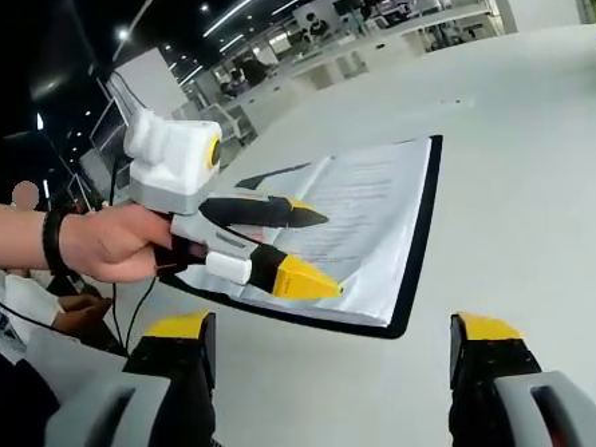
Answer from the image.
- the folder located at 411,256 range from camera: 9.9 inches.
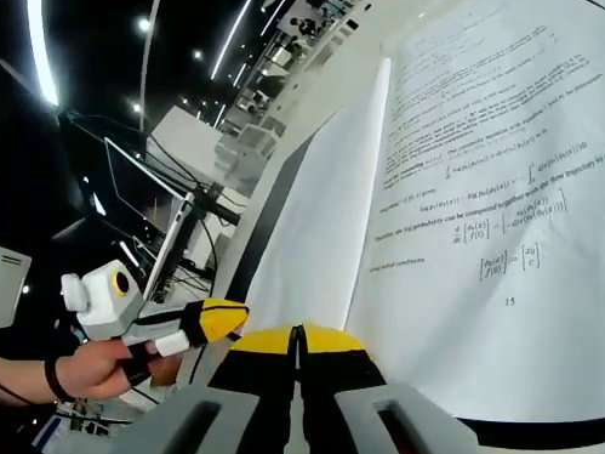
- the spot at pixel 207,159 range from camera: 163.4 inches.
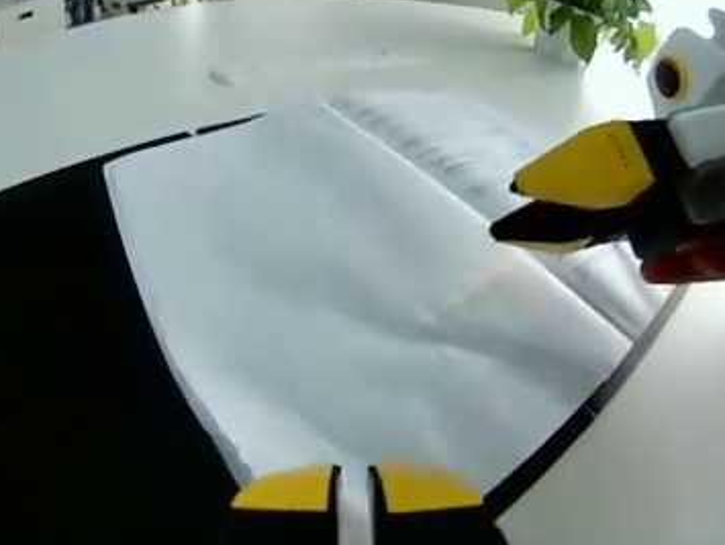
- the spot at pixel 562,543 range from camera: 4.9 inches.
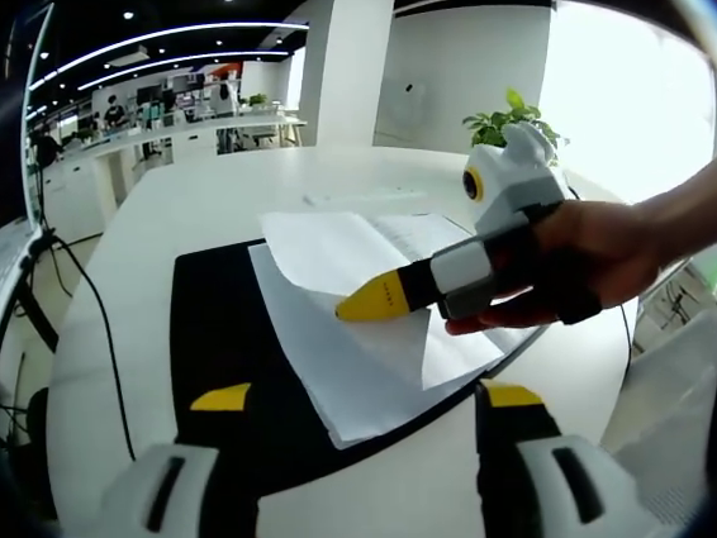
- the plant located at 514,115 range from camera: 27.4 inches.
